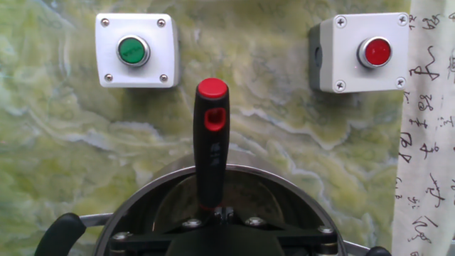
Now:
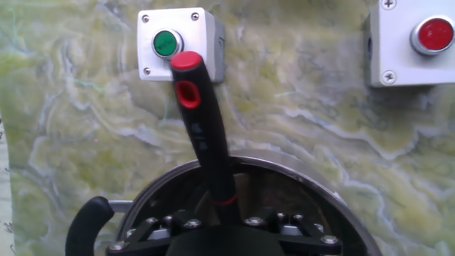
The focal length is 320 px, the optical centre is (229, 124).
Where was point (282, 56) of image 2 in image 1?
[237, 59]
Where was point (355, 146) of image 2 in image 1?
[301, 139]
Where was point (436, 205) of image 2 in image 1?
[363, 184]
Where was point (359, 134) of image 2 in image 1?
[304, 129]
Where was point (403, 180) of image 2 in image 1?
[339, 166]
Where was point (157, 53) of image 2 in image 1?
[122, 60]
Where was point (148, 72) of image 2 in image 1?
[110, 79]
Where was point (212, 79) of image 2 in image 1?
[176, 83]
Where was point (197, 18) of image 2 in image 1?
[164, 24]
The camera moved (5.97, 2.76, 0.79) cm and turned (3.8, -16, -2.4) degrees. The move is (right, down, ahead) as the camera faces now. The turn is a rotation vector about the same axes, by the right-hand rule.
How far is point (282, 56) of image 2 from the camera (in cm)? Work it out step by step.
In image 1: (237, 59)
Lens distortion: small
Corrected for the turn = (237, 59) rotated by (-3.8, 16, 2.4) degrees = (331, 81)
Parallax in x = 331 - 282 = 49 px
Pixels from centre = 331 - 229 = 102 px
Depth = (focal length * move right - pixels from centre * move ahead) / parallax = (320 * 5.97 - 102 * 0.79) / 49 = (1910.4 - 80.58) / 49 = 1829.82 / 49 = 37.3 cm
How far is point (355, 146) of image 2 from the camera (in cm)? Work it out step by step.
In image 1: (301, 139)
Lens distortion: small
Corrected for the turn = (301, 139) rotated by (-3.8, 16, 2.4) degrees = (404, 169)
Parallax in x = 404 - 355 = 49 px
Pixels from centre = 404 - 229 = 175 px
Depth = (focal length * move right - pixels from centre * move ahead) / parallax = (320 * 5.97 - 175 * 0.79) / 49 = (1910.4 - 138.25) / 49 = 1772.15 / 49 = 36.2 cm
